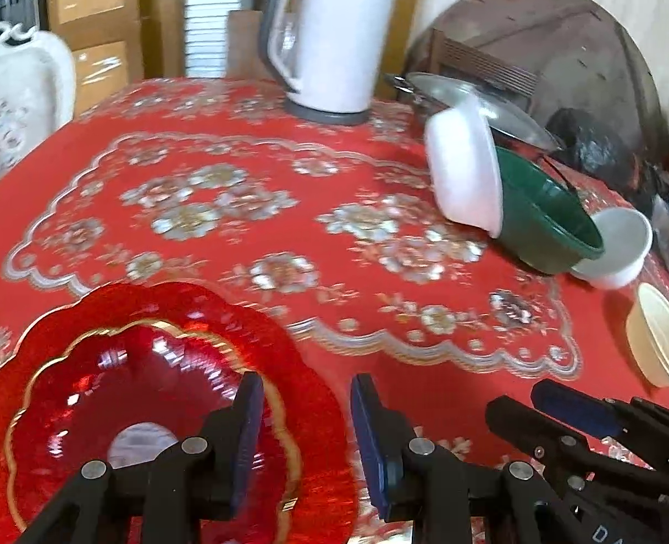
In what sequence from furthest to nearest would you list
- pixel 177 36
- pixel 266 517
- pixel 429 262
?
1. pixel 177 36
2. pixel 429 262
3. pixel 266 517

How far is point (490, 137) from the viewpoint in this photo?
251mm

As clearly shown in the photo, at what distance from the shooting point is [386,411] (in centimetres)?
9.2

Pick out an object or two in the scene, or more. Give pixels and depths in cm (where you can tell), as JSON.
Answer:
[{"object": "green bowl", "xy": [546, 218], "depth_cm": 26.5}, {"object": "cream bowl", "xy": [661, 339]}, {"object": "metal lid", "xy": [474, 97], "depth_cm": 26.9}, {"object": "white electric kettle", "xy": [331, 37], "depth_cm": 37.9}, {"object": "small white bowl", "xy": [617, 246]}]

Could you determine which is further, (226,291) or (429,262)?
(429,262)

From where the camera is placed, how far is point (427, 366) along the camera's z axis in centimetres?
22.4

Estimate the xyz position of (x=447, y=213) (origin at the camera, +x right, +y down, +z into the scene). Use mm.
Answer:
(112, -59, 323)

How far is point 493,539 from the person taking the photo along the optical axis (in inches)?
2.11

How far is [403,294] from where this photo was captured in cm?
26.5

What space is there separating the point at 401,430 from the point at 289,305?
164mm

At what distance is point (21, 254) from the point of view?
0.218m

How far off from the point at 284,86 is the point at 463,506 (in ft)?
1.648

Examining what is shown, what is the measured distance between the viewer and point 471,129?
26.2 cm

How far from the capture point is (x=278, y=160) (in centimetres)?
36.9

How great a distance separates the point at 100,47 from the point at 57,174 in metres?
0.836

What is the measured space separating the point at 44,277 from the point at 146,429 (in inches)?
6.86

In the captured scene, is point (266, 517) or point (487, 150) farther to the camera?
point (487, 150)

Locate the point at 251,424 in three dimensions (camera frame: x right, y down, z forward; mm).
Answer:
(-23, 43, 87)
